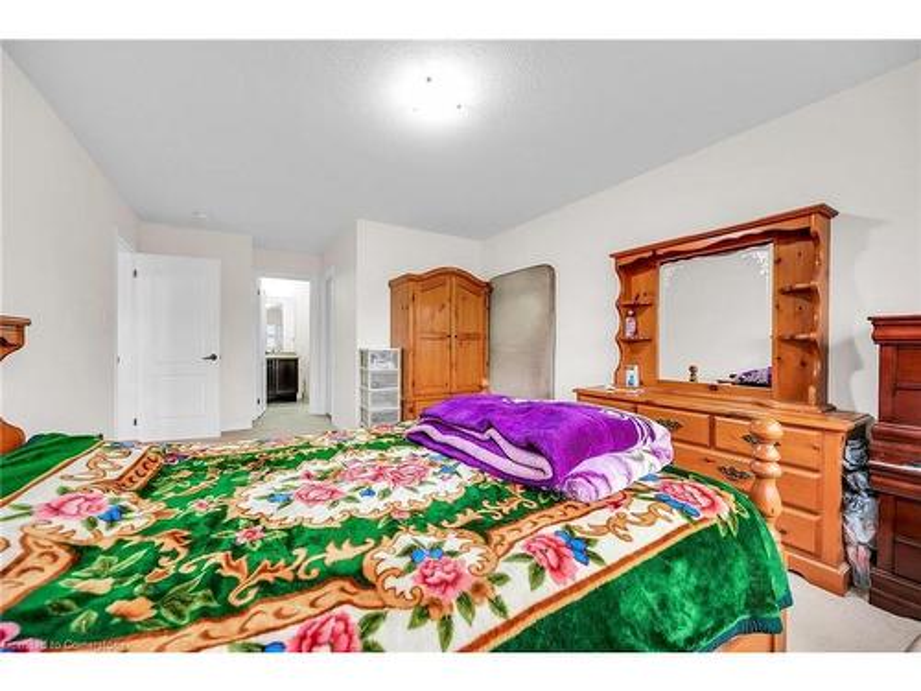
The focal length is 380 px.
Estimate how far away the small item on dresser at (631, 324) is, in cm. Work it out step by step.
Opposite edges: (631, 308), (630, 339)
Physical size: about 23.5 cm
Apparent size = sqrt((631 - 630)^2 + (339 - 308)^2) = 31 px
Distance = focal length * physical size / apparent size = 380 * 23.5 / 31 = 288.1 cm
